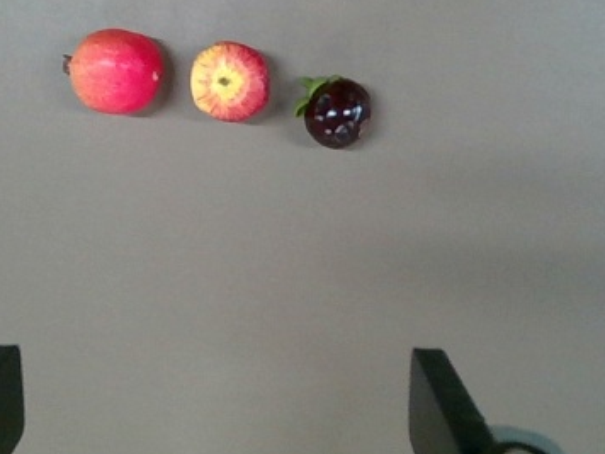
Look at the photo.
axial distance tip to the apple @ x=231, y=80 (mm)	395
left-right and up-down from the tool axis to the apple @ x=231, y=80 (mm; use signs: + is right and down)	(-11, -72)
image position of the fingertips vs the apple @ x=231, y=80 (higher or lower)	lower
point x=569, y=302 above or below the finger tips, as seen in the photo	above
